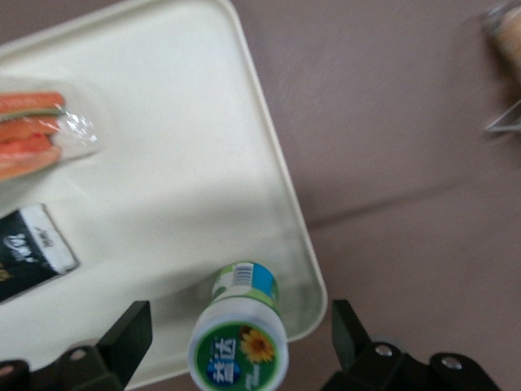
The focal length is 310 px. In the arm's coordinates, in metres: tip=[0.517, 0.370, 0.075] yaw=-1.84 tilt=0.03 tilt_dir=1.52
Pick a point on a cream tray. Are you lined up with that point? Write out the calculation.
Cream tray: pixel (187, 122)
Going straight down, the gripper lands at: (254, 254)
Gap right in the picture ≈ -0.044 m
Gap up in the picture ≈ 0.097 m
Picture right, in the arm's axes = (cos(yaw), sin(yaw)) = (cos(-1.84), sin(-1.84)) = (-0.266, -0.964)
Picture up, in the arm's axes = (-sin(yaw), cos(yaw)) = (0.964, -0.266)
Move = gap right * picture right + gap up * picture up = -0.044 * (-0.266, -0.964) + 0.097 * (0.964, -0.266) = (0.105, 0.017) m
Target = tip + move = (0.517, 0.370) + (0.105, 0.017) = (0.622, 0.387) m
Distance to move = sqrt(0.105^2 + 0.017^2) = 0.106 m
Lined up (within 0.02 m)? 0.106 >= 0.02, so no
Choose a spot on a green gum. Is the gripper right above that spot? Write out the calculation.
Green gum: pixel (241, 336)
Going straight down, the gripper lands at: (254, 254)
Gap right in the picture ≈ -0.002 m
Gap up in the picture ≈ -0.017 m
Picture right, in the arm's axes = (cos(yaw), sin(yaw)) = (cos(-1.84), sin(-1.84)) = (-0.266, -0.964)
Picture up, in the arm's axes = (-sin(yaw), cos(yaw)) = (0.964, -0.266)
Move = gap right * picture right + gap up * picture up = -0.002 * (-0.266, -0.964) + (-0.017) * (0.964, -0.266) = (-0.016, 0.006) m
Target = tip + move = (0.517, 0.370) + (-0.016, 0.006) = (0.501, 0.376) m
Distance to move = sqrt((-0.016)^2 + 0.006^2) = 0.017 m
Lined up (within 0.02 m)? 0.017 < 0.02, so yes
